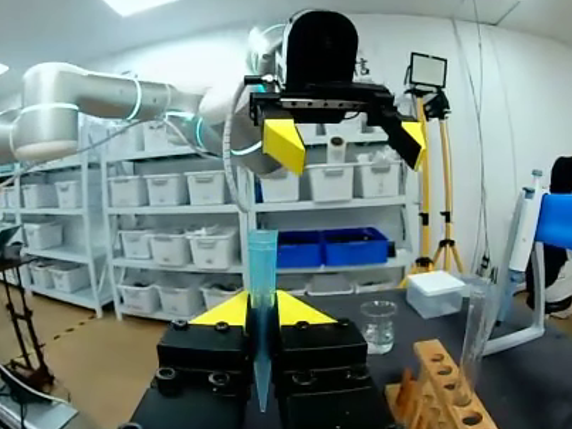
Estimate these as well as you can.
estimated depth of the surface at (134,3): 172.8 cm.
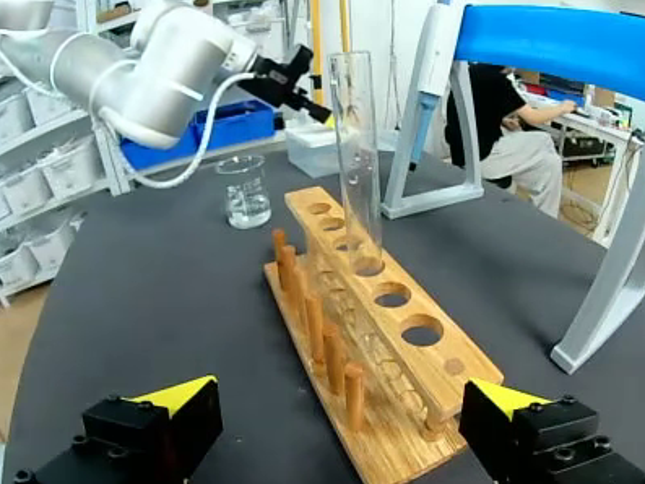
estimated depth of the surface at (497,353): 23.4 cm.
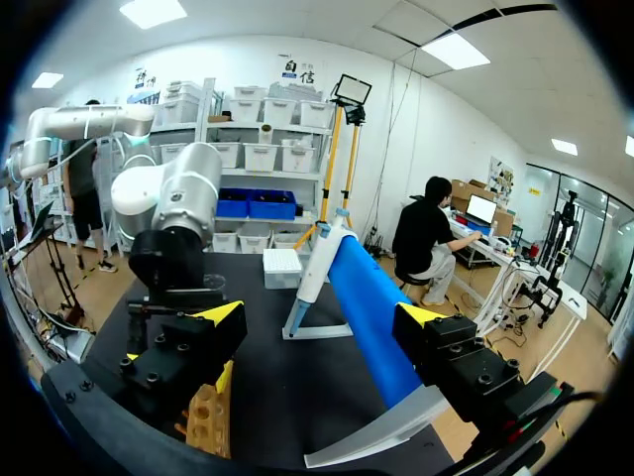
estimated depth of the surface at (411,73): 206.3 cm.
